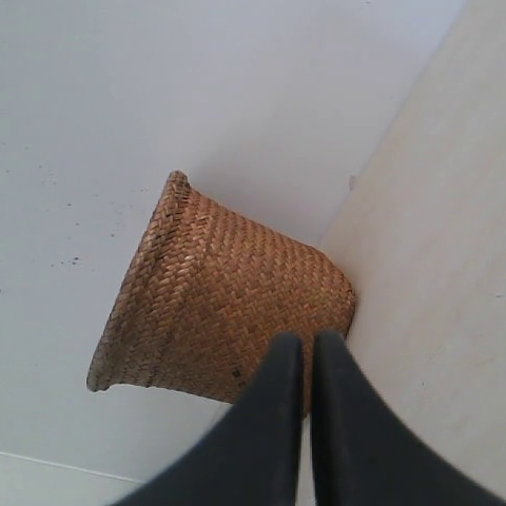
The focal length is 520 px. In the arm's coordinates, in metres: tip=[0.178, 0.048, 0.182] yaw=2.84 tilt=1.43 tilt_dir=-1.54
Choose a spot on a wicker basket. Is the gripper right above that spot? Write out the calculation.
Wicker basket: at (220, 306)
Going straight down, the gripper lands: right of the picture
Error right in the picture ≈ -0.303 m
Error up in the picture ≈ 0.276 m
Picture right, in the arm's axes = (cos(yaw), sin(yaw)) = (cos(2.84), sin(2.84)) = (-0.955, 0.297)
Picture up, in the arm's axes = (-sin(yaw), cos(yaw)) = (-0.297, -0.955)
Move = error right × picture right + error up × picture up = -0.303 × (-0.955, 0.297) + 0.276 × (-0.297, -0.955) = (0.207, -0.354) m
New position = tip + move = (0.178, 0.048) + (0.207, -0.354) = (0.385, -0.306) m
Length of the move = √(0.207² + (-0.354)²) = 0.410 m
Lined up (within 0.02 m)? 0.410 ≥ 0.02, so no
